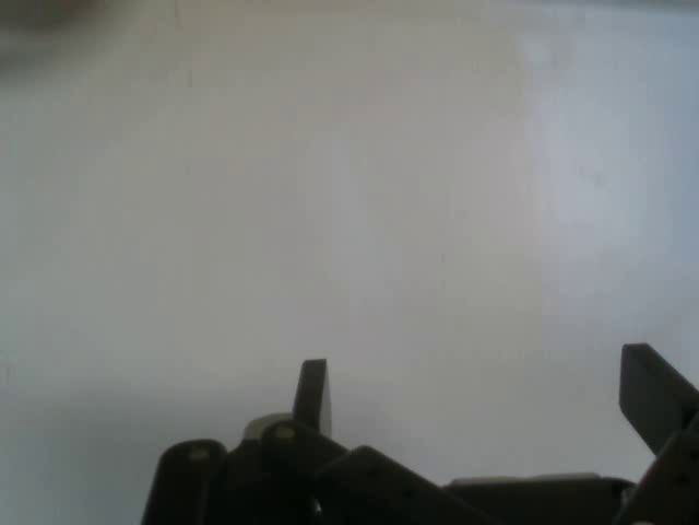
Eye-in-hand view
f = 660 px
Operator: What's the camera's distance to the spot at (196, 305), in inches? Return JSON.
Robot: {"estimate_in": 14.4}
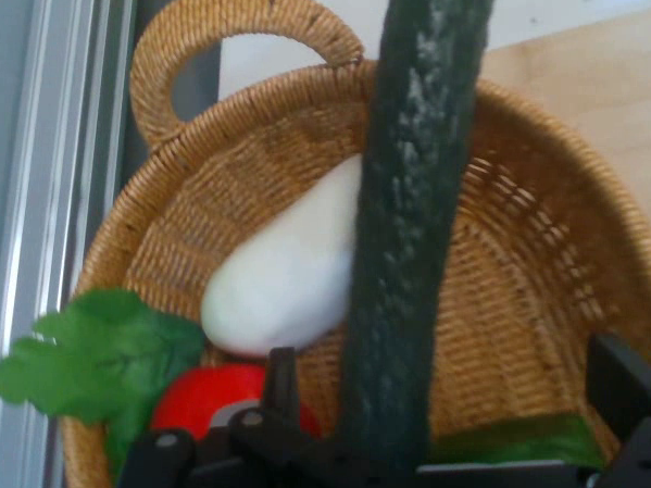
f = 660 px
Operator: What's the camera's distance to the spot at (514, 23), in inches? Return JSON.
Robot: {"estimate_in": 14.0}
